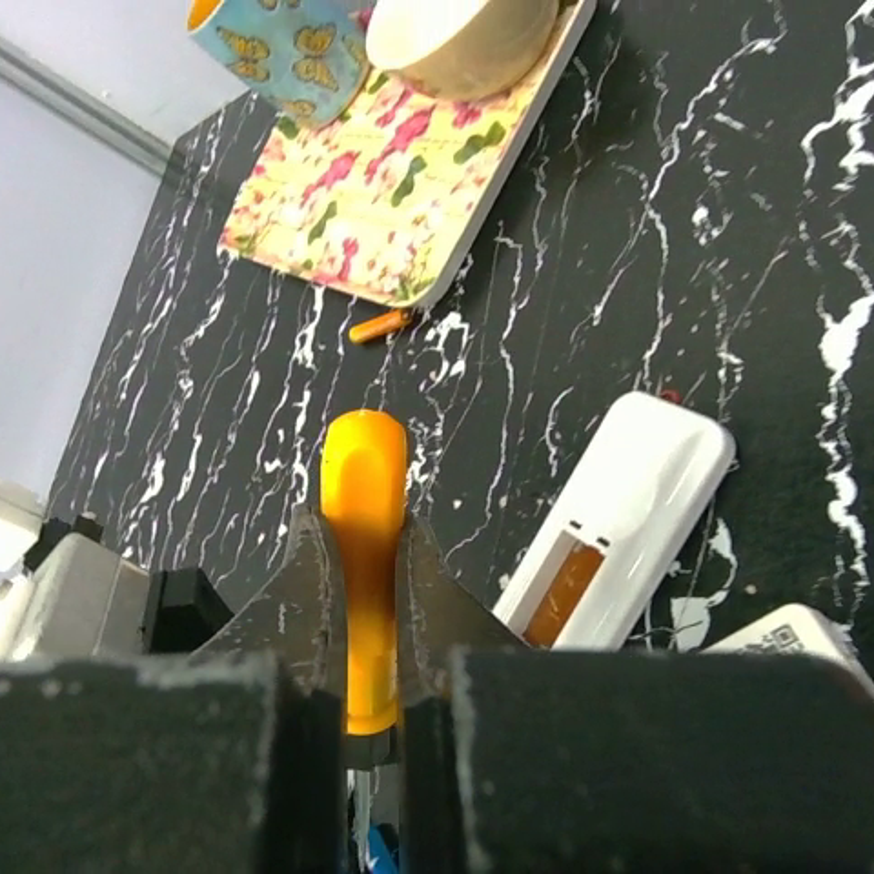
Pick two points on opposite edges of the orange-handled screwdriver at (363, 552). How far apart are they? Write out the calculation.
Physical span ≈ 6.4 cm
Edges: (363, 412), (363, 734)
Span in the image = 734 - 412 = 322 px
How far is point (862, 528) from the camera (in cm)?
21.6
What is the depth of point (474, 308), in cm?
37.3
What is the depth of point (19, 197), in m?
0.75
